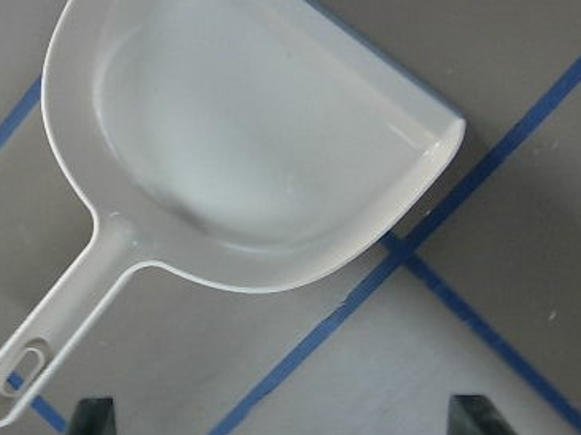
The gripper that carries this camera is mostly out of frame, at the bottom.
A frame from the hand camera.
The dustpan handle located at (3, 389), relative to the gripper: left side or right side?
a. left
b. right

a. left

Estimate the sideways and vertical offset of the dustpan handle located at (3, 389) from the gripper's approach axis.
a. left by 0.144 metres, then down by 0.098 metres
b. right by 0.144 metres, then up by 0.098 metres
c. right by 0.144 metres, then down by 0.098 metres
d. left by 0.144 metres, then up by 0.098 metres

a. left by 0.144 metres, then down by 0.098 metres

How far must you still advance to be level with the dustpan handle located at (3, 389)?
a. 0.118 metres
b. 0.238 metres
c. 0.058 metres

b. 0.238 metres

